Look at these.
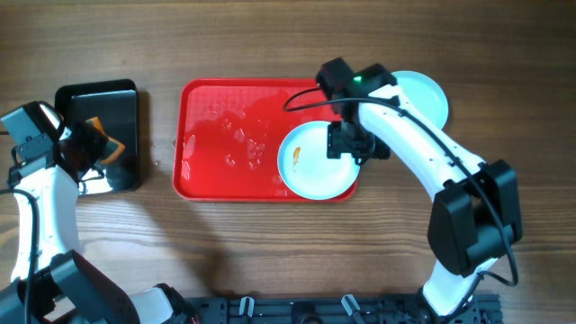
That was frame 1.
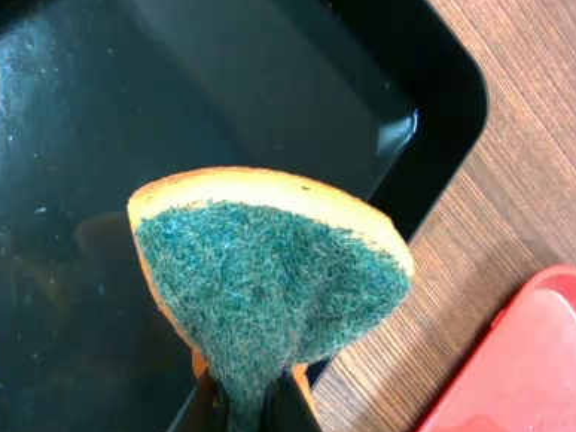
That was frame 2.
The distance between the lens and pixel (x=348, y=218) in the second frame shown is 8 centimetres.
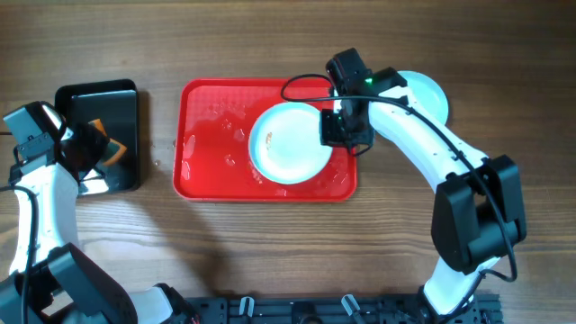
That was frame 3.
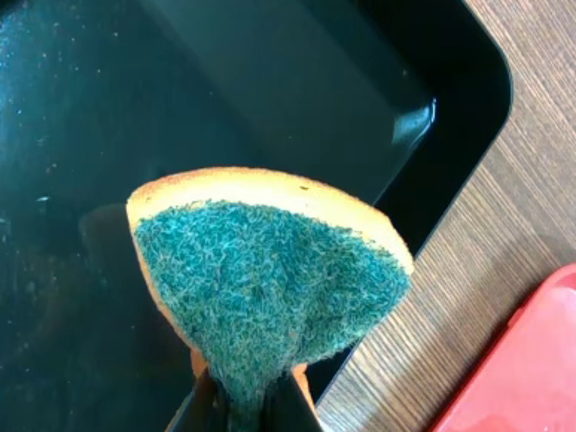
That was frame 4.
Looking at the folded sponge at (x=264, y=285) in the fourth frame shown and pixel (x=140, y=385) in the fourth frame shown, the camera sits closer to the folded sponge at (x=264, y=285) in the fourth frame shown.
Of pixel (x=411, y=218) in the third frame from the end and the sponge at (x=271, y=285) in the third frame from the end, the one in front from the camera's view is the sponge at (x=271, y=285) in the third frame from the end.
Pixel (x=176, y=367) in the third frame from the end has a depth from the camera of 20 centimetres.
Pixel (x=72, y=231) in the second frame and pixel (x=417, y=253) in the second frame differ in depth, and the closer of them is pixel (x=72, y=231) in the second frame.
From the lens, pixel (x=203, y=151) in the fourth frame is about 20 centimetres away.
